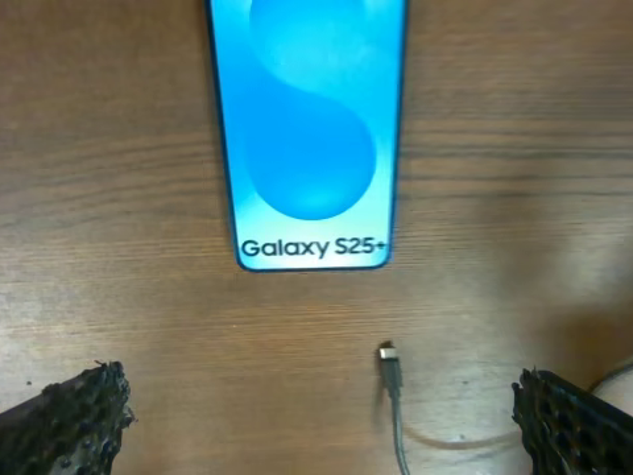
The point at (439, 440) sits 28 cm from the camera.
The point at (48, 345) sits 24 cm from the camera.
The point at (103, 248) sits 21 cm from the camera.
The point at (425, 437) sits 28 cm from the camera.
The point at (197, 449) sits 28 cm from the camera.
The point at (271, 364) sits 25 cm from the camera.
